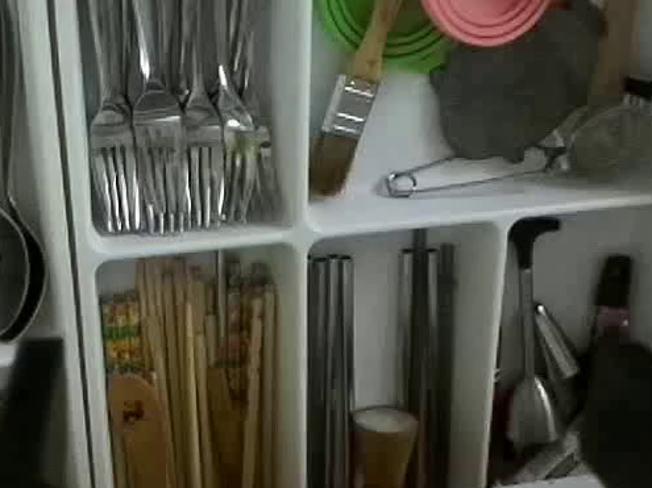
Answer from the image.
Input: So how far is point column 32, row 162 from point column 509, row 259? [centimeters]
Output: approximately 30.5 cm
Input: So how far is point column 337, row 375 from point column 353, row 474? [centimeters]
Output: approximately 7.5 cm
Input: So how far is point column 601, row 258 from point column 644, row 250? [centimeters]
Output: approximately 2.6 cm
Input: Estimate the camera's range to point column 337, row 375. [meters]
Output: approximately 0.619 m
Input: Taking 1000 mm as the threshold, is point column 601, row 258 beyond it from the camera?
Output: nope
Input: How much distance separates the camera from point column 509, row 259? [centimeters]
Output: approximately 63.6 cm
